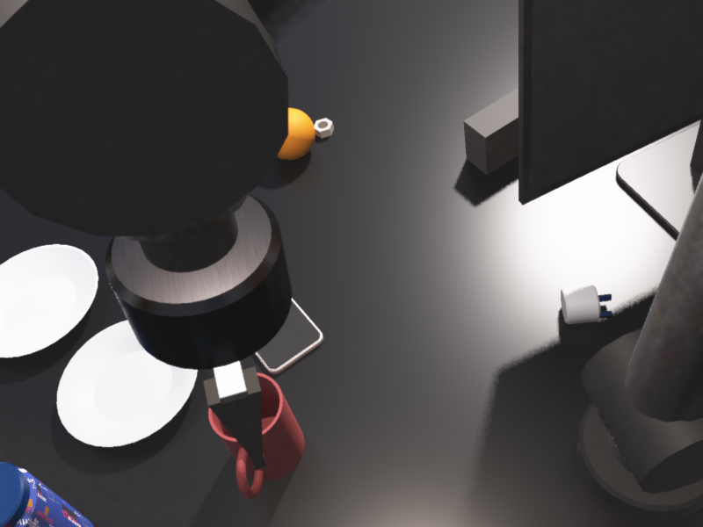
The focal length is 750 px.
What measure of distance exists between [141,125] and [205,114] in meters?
0.020

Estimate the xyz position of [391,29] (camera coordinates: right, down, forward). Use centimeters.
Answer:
(6.7, -39.1, 126.0)

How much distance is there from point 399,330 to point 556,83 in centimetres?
34.0

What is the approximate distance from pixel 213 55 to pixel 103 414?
0.739 meters

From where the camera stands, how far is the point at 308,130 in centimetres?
106.5

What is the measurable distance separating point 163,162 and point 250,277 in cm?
9.9

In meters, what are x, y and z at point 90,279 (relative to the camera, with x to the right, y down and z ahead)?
(-0.345, 0.022, 0.999)

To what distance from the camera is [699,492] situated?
684 mm

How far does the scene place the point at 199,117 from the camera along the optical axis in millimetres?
245

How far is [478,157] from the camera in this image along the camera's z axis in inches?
39.83

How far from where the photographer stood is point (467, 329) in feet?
2.866

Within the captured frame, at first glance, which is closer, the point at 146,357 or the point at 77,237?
the point at 146,357

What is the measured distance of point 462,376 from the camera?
32.96 inches

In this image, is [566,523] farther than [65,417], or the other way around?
[65,417]

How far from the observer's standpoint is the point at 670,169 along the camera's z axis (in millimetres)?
955

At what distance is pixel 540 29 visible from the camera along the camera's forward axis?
0.640 meters

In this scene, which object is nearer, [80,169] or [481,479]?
[80,169]
